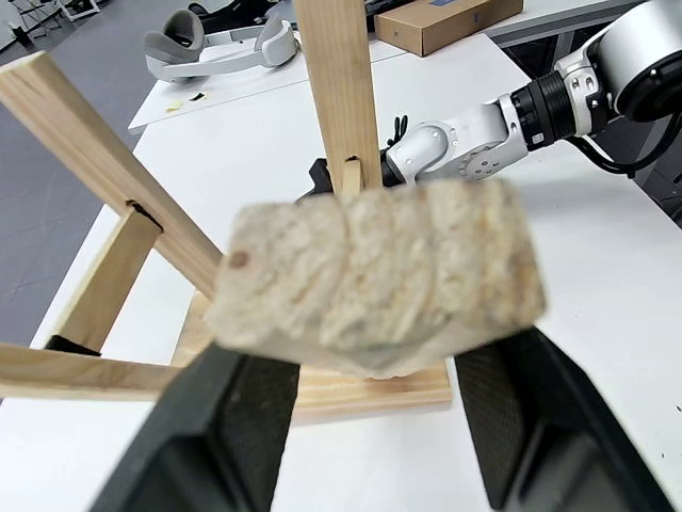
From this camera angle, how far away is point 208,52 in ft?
2.334

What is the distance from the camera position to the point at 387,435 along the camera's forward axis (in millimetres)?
240

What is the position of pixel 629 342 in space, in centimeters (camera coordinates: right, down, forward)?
(20.5, 5.3, 24.7)

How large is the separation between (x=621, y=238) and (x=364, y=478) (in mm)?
306

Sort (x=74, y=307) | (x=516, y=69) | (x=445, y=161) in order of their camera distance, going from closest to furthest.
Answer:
(x=74, y=307), (x=445, y=161), (x=516, y=69)

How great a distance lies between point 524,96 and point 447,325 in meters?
0.289

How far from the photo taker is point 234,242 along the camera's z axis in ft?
0.196

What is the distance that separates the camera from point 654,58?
0.683ft

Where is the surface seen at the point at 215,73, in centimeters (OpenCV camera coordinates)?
(-30.1, -41.5, 67.1)

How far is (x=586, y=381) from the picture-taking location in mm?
63

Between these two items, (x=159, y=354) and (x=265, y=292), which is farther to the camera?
(x=159, y=354)

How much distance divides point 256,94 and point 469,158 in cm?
50.2

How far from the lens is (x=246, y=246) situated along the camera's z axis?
0.195 feet

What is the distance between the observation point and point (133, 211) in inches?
7.18

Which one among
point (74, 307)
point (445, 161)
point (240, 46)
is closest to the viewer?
point (74, 307)

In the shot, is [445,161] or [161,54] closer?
[445,161]

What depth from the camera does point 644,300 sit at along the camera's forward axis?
0.263 m

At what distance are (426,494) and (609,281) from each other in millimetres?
229

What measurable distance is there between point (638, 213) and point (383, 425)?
12.34 inches

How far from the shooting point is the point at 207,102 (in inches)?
25.08

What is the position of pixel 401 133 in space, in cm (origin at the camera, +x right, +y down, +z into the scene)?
(4.2, -14.2, 32.9)

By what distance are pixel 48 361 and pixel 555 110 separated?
0.357 metres

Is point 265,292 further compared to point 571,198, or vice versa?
point 571,198
